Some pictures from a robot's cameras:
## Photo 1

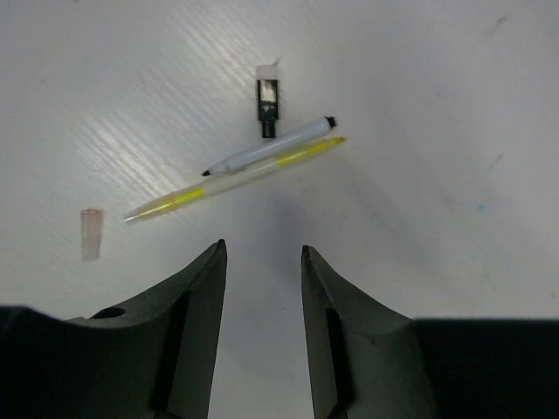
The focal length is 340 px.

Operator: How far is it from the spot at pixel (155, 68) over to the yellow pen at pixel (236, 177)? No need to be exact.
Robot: Around 0.08m.
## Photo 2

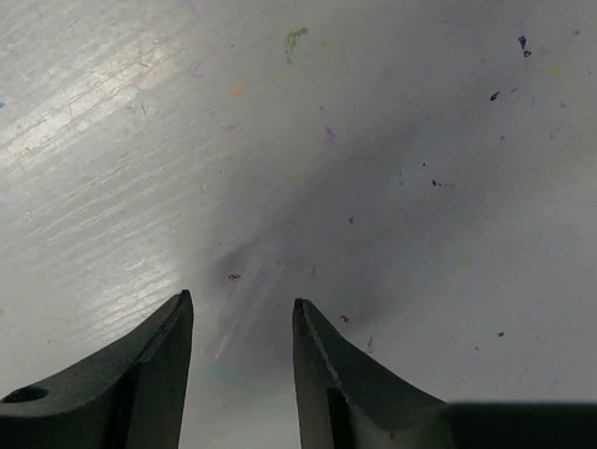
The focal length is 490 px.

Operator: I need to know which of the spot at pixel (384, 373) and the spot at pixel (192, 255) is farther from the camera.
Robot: The spot at pixel (192, 255).
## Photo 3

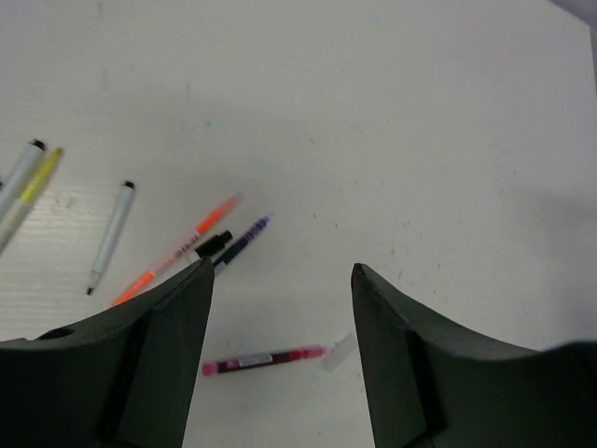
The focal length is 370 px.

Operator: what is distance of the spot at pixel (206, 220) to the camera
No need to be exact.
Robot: Around 0.31m.
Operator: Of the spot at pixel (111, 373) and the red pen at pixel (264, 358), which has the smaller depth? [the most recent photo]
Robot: The spot at pixel (111, 373).
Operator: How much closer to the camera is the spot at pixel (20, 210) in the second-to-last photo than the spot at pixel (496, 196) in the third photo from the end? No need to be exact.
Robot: 0.09m.
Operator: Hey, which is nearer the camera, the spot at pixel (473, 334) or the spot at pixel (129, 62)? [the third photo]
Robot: The spot at pixel (473, 334).
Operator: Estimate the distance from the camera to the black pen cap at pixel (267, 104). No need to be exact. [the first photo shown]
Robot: Around 0.21m.
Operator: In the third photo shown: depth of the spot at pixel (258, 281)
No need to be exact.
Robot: Around 0.33m.
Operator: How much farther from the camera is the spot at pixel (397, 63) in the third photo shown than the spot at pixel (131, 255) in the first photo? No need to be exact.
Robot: 0.21m.
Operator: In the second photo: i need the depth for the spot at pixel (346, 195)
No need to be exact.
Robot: Around 0.16m.
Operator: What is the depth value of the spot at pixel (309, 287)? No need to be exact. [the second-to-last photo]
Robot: Around 0.17m.
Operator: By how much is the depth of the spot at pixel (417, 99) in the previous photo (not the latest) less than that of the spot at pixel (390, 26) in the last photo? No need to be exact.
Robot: 0.28m.
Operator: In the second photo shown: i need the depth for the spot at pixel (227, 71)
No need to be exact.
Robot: Around 0.15m.
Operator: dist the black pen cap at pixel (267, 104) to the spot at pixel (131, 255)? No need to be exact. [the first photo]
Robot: Around 0.13m.
